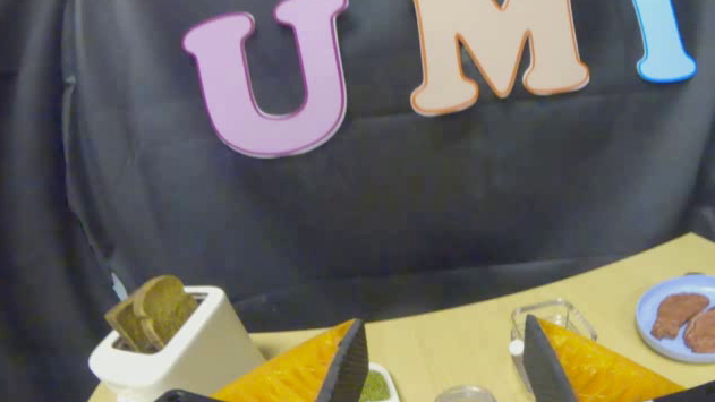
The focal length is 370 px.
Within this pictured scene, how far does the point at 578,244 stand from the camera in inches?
24.74

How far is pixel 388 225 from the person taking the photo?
0.632 m

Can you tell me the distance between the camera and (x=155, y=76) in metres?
0.571

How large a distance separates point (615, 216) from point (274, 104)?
2.247ft

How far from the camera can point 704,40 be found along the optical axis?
0.485 metres

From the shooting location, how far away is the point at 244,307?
0.693m

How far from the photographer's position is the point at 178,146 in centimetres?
60.6

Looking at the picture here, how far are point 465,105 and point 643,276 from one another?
44.4 cm

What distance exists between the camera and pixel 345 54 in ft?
1.816

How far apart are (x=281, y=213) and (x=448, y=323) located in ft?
1.111

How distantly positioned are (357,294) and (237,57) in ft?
1.712

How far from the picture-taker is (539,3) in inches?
19.92

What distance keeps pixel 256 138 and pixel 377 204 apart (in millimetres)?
239

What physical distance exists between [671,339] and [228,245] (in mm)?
714

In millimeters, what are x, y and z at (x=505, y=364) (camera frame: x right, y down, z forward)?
(163, 228, 379)

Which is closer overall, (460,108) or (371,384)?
(371,384)

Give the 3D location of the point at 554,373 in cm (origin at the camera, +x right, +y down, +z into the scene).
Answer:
(5.4, 6.1, 8.8)

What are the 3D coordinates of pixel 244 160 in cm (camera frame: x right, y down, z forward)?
(-19.5, -7.5, 60.9)

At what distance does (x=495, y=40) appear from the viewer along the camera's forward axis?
532 mm

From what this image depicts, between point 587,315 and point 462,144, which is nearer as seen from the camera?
point 587,315

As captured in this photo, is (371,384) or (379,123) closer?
(371,384)
